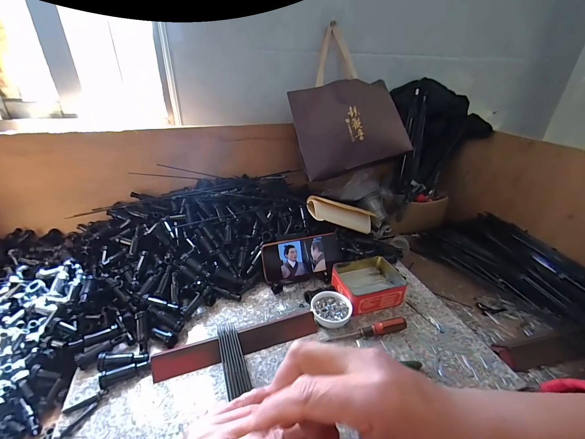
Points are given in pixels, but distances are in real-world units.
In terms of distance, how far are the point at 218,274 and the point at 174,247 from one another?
12.1 cm

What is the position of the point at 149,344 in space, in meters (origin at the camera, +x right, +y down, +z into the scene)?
(-0.239, 0.208, 0.469)

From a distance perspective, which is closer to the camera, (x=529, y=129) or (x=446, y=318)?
(x=446, y=318)

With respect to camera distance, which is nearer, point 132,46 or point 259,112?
point 259,112

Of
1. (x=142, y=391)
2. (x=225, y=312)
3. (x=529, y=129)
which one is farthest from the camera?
(x=529, y=129)

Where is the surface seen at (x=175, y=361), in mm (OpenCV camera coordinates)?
(-176, 215, 426)

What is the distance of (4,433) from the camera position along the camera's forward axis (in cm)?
36.1

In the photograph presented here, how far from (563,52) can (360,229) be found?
3.011 ft

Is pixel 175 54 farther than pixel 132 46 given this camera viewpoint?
No

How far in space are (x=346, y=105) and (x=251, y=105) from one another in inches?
9.44

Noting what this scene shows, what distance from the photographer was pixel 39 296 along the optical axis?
49.3 centimetres

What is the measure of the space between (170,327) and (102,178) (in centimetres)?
41.6

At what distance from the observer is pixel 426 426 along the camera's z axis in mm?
138

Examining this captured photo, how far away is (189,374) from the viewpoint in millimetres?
422

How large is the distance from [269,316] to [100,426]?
275 millimetres

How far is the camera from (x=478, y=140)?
2.538 feet

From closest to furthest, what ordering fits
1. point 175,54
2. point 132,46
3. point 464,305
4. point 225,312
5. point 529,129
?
point 225,312
point 464,305
point 175,54
point 132,46
point 529,129

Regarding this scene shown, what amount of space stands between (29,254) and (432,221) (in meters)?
1.01

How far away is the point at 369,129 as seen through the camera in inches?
27.46

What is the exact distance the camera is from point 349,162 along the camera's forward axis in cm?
71.0

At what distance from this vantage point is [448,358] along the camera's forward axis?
46.2 centimetres

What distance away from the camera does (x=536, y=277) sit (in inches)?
23.76

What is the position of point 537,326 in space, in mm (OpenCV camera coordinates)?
(485, 212, 557)
